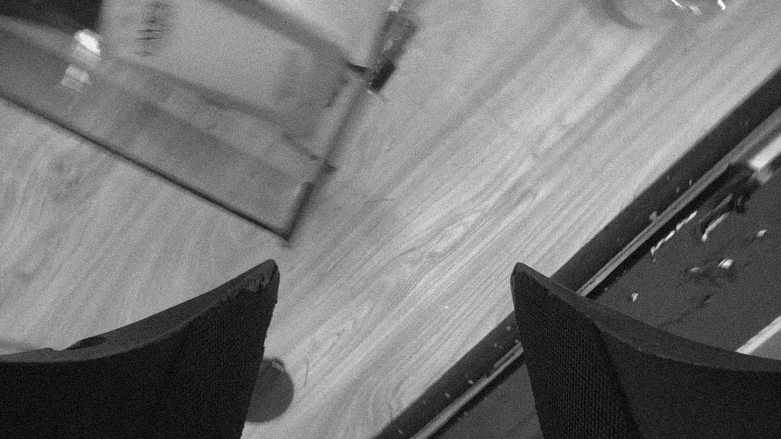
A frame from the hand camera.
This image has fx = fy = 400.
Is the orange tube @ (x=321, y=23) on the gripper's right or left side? left
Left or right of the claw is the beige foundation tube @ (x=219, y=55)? left
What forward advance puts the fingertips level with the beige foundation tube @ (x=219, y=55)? 0.038 metres
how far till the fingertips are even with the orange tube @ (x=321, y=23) 0.056 metres
